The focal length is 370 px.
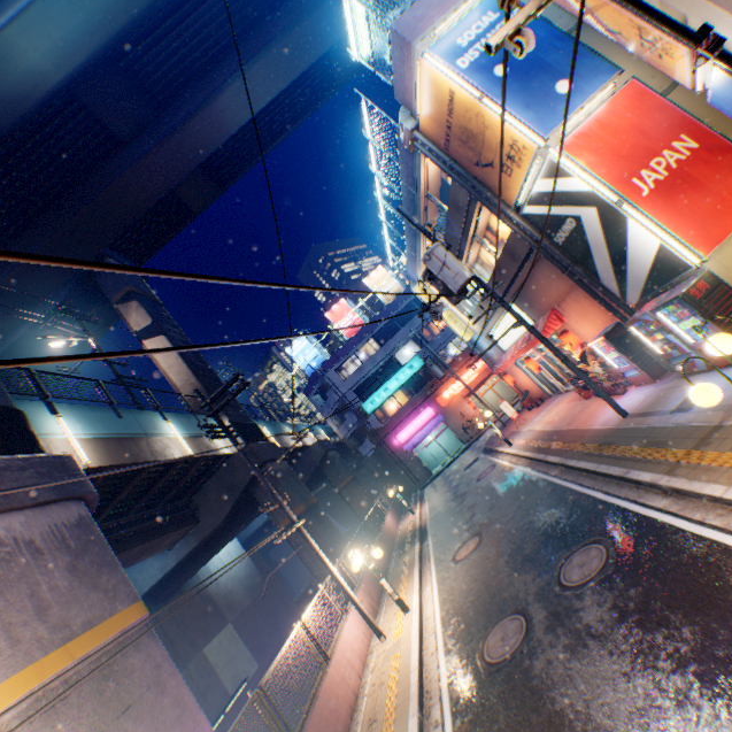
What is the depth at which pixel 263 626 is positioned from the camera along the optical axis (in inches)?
983

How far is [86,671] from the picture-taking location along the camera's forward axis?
645cm

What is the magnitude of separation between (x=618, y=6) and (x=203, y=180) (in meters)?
26.5

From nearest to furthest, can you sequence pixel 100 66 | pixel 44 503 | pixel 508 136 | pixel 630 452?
pixel 44 503, pixel 630 452, pixel 508 136, pixel 100 66

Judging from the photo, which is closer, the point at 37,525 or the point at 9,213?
the point at 37,525

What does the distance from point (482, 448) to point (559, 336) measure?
49.3 ft

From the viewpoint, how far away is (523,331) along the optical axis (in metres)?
19.0

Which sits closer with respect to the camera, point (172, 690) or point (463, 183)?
point (172, 690)

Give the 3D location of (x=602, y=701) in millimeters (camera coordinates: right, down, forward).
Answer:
(2938, 4161, 4558)

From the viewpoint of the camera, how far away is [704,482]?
19.8 feet

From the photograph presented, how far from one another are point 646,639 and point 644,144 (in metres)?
10.4

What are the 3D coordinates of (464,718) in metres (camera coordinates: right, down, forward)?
(1.64, 5.84, 6.09)

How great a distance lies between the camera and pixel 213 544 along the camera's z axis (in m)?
20.0

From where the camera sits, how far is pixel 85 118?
1834cm

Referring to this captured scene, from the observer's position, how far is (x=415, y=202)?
57.8 feet

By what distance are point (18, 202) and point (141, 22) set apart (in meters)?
10.9

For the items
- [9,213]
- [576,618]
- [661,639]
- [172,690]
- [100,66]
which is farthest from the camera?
[9,213]

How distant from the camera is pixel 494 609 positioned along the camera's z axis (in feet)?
26.6

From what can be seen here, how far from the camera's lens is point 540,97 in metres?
9.54

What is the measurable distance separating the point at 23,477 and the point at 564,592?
11.3 m

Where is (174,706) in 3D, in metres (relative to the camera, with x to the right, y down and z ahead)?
(-3.73, 6.63, 7.18)

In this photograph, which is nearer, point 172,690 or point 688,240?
point 172,690

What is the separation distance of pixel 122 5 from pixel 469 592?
24908 mm
